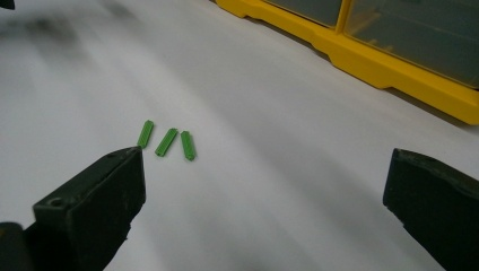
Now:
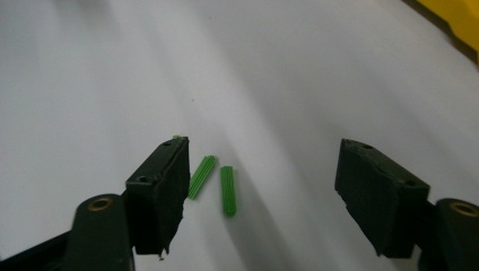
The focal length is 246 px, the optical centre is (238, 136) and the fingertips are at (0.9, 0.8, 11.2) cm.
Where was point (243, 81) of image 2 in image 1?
[193, 88]
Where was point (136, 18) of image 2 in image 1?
[110, 60]
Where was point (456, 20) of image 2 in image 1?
[312, 40]
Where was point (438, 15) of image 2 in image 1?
[304, 39]
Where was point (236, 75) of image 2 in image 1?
[188, 85]
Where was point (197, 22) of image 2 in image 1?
[156, 59]
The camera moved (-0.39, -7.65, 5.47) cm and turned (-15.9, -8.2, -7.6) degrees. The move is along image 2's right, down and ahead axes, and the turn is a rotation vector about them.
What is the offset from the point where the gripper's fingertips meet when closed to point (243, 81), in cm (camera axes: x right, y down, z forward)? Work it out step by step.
In image 1: (193, 88)
Lens distortion: small
With the camera's turn undone = (193, 88) rotated by (15.9, 8.2, 7.6) degrees = (238, 9)
Disparity in y = 9 - 81 = -72 px
Pixels from centre = 9 - 136 = -127 px
Depth = (focal length * move down - pixels from centre * move ahead) / disparity = (246 * (-7.65) - (-127) * 5.47) / (-72) = (-1881.9 - (-694.69)) / (-72) = -1187.21 / (-72) = 16.5 cm
Right of the camera = (x - centre x) * depth / focal length = (243 - 238) * 16.5 / 246 = 0.3 cm
Down from the camera = (y - centre y) * depth / focal length = (81 - 136) * 16.5 / 246 = -3.7 cm
From the fingertips = (right, down, depth) - fingertips = (0.3, -3.7, 16.5) - (0.9, 0.8, 11.2) = (-0.6, -4.5, 5.3) cm
If I closed now, would that point be between the fingertips? no
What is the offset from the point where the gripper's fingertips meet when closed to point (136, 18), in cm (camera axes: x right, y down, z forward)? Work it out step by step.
In image 1: (110, 60)
Lens distortion: small
With the camera's turn undone = (110, 60) rotated by (15.9, 8.2, 7.6) degrees = (154, -32)
Disparity in y = -32 - 18 = -50 px
Pixels from centre = -32 - 136 = -168 px
Depth = (focal length * move down - pixels from centre * move ahead) / disparity = (246 * (-7.65) - (-168) * 5.47) / (-50) = (-1881.9 - (-918.96)) / (-50) = -962.94 / (-50) = 19.3 cm
Right of the camera ~ -8.1 cm
Down from the camera ~ -9.3 cm
From the fingertips = (right, down, depth) - fingertips = (-8.1, -9.3, 19.3) - (0.9, 0.8, 11.2) = (-9.0, -10.1, 8.1) cm
If I closed now, would that point be between the fingertips? no
